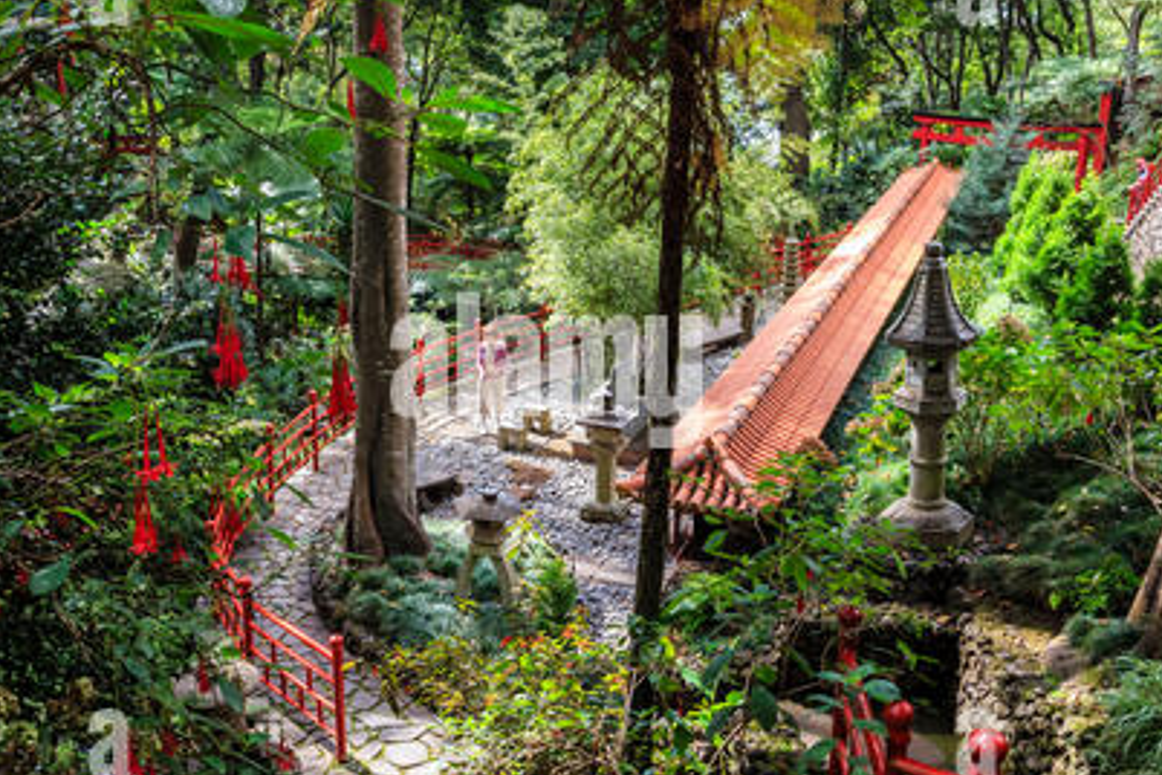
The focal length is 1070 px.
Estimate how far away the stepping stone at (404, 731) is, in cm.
670.5
